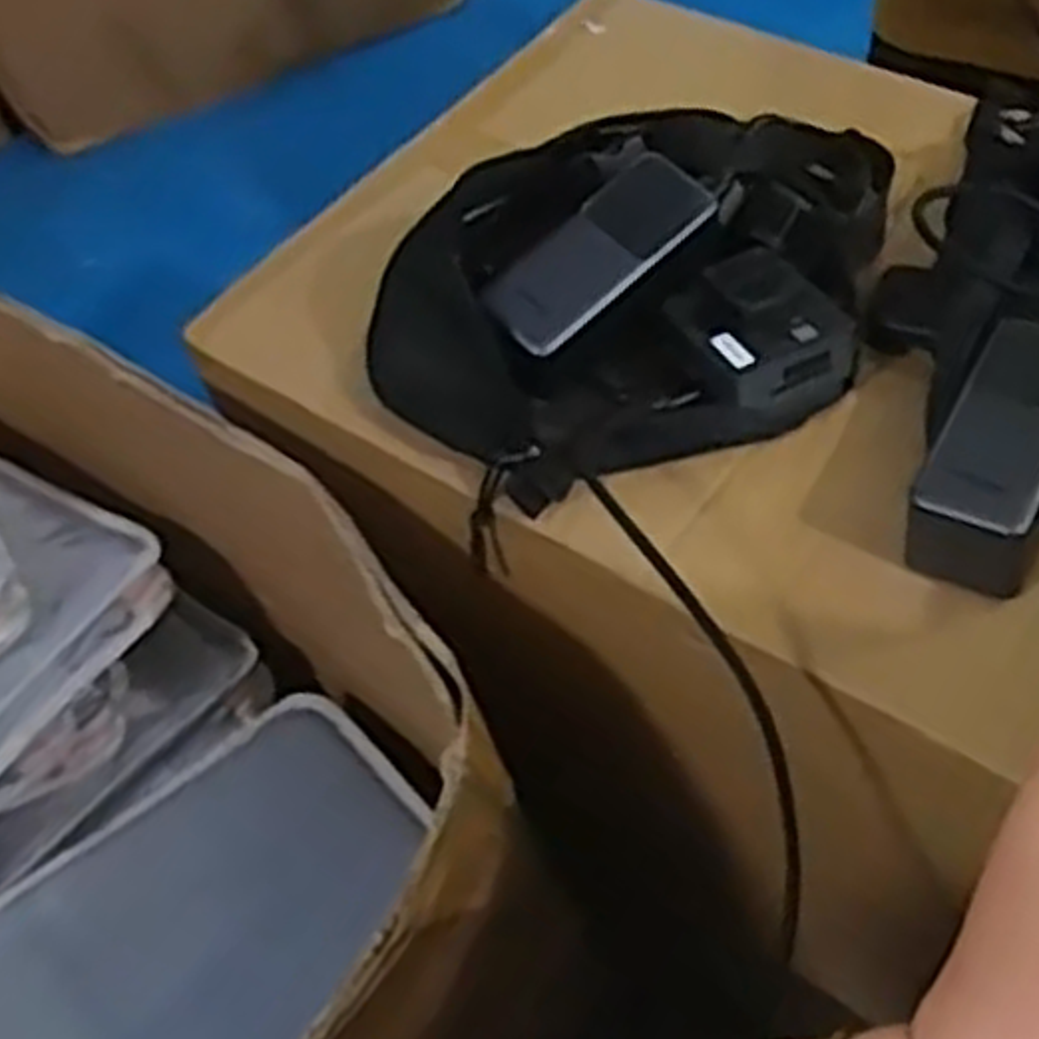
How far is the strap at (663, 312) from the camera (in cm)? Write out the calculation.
Endpoints: (365, 359), (892, 185)
Physical span ≈ 29.5 cm
Span in pixels = √((892 - 365)² + (359 - 185)²) = 555 px
Focal length ≈ 1360 px
Distance from the camera = focal length · physical span / span in pixels = 1360 · 29.5 / 555 = 72.3 cm
